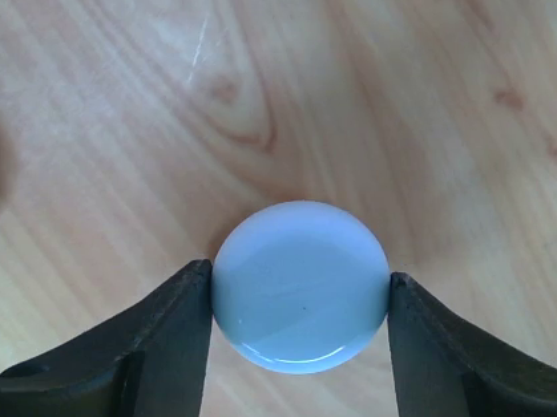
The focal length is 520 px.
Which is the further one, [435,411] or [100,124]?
[100,124]

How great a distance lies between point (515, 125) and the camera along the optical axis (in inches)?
5.62

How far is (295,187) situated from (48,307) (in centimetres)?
8.5

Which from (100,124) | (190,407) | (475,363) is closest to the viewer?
(475,363)

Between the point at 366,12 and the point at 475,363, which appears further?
the point at 366,12

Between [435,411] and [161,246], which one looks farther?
[161,246]

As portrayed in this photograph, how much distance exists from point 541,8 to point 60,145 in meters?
0.134

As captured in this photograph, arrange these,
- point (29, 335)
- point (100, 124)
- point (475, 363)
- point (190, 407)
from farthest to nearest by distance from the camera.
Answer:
1. point (29, 335)
2. point (100, 124)
3. point (190, 407)
4. point (475, 363)

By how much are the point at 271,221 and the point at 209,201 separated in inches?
0.91

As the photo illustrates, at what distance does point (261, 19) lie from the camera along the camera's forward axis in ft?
0.439

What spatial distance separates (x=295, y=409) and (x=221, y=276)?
2.59 inches

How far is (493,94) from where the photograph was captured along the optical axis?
14.0cm

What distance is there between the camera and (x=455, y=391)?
77 millimetres

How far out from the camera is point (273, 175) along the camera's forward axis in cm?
14.7

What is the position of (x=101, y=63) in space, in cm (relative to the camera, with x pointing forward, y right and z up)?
(13.8, -4.6, 3.8)

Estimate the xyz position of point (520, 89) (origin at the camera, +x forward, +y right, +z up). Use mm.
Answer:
(139, 66, 33)

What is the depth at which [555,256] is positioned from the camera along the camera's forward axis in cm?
15.6

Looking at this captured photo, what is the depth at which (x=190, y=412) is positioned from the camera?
11.9cm

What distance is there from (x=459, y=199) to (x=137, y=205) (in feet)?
0.306

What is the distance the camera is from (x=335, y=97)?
0.140 meters

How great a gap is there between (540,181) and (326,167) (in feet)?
0.207

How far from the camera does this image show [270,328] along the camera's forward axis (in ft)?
0.442

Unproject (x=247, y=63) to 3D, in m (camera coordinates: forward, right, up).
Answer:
(0.137, -0.008, 0.038)
